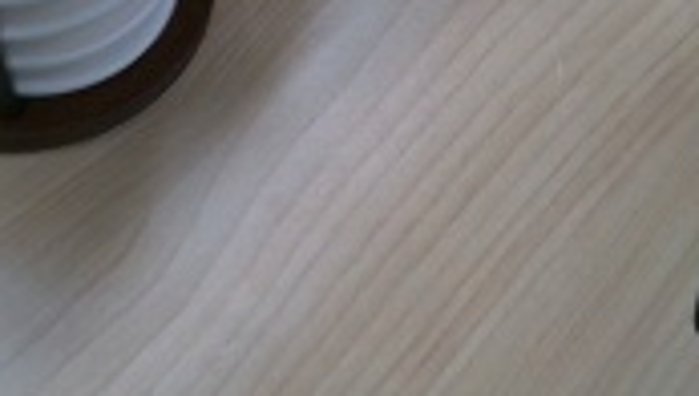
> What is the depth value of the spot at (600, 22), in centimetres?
26.5 centimeters
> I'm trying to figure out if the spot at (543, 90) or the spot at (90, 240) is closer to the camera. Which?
the spot at (90, 240)
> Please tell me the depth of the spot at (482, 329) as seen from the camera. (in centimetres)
22.1 centimeters
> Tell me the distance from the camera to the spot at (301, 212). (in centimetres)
21.9 centimeters
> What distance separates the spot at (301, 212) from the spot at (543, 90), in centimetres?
7.8 centimeters
